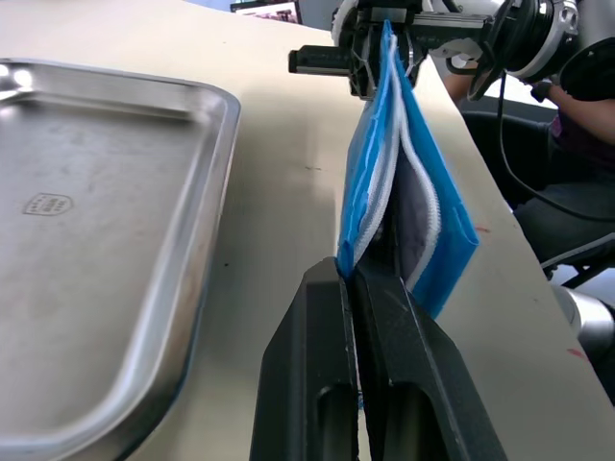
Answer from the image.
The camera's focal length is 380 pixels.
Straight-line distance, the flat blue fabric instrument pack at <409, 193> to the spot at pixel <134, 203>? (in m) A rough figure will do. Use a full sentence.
A straight line from the flat blue fabric instrument pack at <409, 193> to the spot at pixel <134, 203> would be 0.19 meters long.
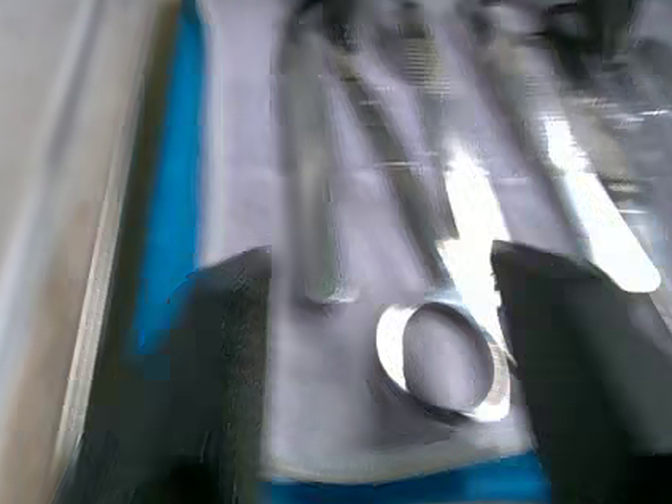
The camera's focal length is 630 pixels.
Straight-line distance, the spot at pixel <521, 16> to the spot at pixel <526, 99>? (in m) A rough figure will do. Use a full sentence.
A straight line from the spot at pixel <521, 16> to the spot at pixel <526, 99> would be 0.04 meters long.
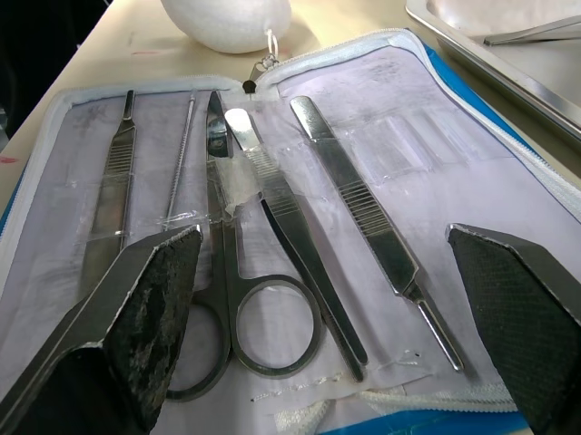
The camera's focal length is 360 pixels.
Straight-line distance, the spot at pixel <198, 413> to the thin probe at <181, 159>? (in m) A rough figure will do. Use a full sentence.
A straight line from the spot at pixel <198, 413> to the thin probe at <181, 159> would be 0.08 meters long.
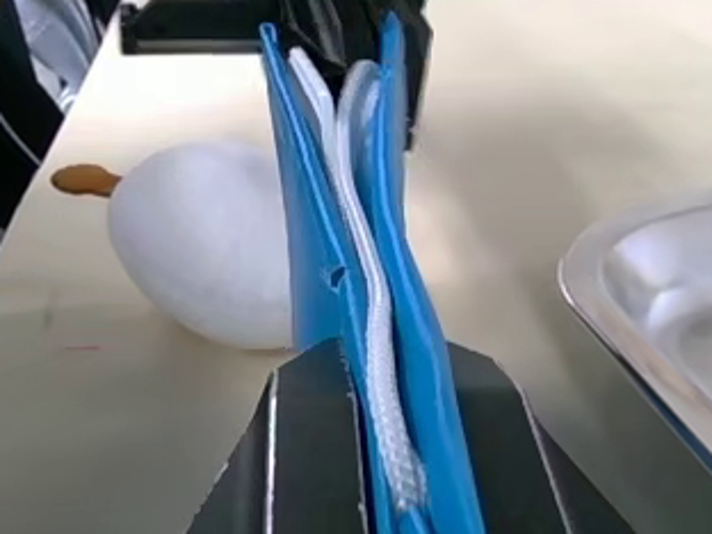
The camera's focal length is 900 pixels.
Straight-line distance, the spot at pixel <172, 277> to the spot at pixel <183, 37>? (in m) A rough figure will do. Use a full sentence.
A straight line from the spot at pixel <172, 277> to the spot at pixel <183, 37> would be 0.07 meters long.
